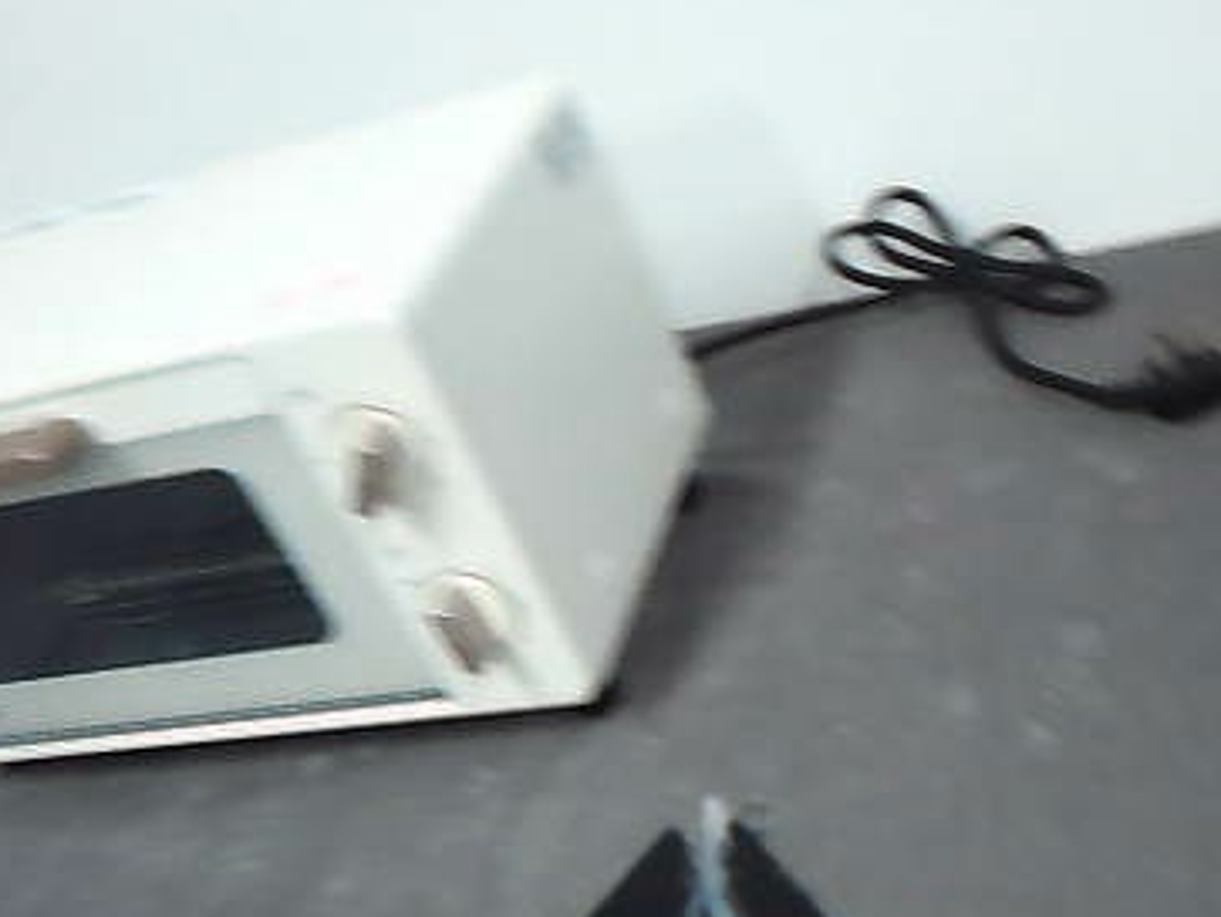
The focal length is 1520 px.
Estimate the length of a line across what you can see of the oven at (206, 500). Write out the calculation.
Physical size ≈ 25.4 cm
Edge pixels: (126, 204), (270, 734)
Apparent size = sqrt((270 - 126)^2 + (734 - 204)^2) = 549 px
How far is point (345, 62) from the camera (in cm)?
82.6
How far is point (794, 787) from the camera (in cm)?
55.5
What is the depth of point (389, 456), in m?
0.533
